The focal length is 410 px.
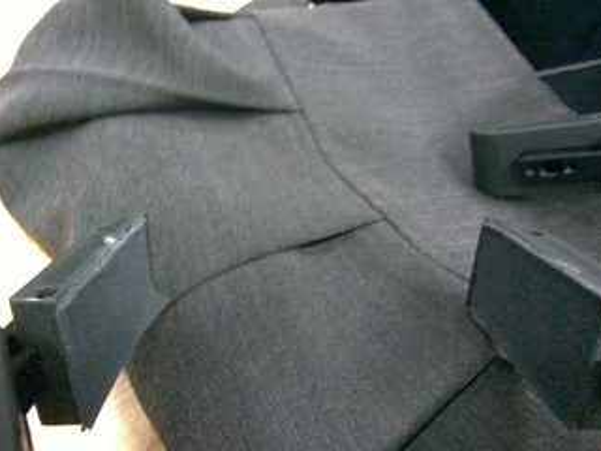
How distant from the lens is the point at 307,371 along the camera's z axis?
9.2 cm

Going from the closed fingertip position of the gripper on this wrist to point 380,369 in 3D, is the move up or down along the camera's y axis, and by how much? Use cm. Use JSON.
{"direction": "down", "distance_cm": 2.6}

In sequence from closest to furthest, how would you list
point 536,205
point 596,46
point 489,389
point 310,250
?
point 489,389, point 310,250, point 536,205, point 596,46

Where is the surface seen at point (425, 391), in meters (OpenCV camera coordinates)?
(0.028, 0.038, 0.095)

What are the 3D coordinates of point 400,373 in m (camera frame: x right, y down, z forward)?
(0.023, 0.034, 0.096)

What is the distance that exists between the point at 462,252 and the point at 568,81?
12.0 cm

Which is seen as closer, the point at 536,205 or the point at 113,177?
the point at 113,177

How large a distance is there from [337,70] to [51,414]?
0.475ft

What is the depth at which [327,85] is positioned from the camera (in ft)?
0.507

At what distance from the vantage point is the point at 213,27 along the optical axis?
0.149m

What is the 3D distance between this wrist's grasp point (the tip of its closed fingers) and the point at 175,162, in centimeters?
4.7

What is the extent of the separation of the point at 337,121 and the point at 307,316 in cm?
7.7

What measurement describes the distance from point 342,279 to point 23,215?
0.103 m

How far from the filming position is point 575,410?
70 millimetres

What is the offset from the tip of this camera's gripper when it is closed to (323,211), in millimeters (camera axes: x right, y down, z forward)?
(5, -12, 7)

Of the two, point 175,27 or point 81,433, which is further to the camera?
point 175,27

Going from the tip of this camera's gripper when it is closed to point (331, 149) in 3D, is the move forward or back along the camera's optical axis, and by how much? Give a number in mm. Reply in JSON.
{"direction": "forward", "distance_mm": 25}

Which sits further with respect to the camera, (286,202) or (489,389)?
(286,202)

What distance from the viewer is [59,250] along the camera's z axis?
0.368 feet

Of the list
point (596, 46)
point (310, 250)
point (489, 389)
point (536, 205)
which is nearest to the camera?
point (489, 389)

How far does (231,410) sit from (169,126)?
3.33 inches

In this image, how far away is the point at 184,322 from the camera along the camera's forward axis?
9.3cm

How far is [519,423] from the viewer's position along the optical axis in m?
0.082

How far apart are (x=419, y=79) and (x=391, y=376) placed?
12.9 cm

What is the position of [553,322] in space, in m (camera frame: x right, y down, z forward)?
(0.044, 0.017, 0.075)

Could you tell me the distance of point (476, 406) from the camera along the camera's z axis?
0.084 m

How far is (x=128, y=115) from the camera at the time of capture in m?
0.124
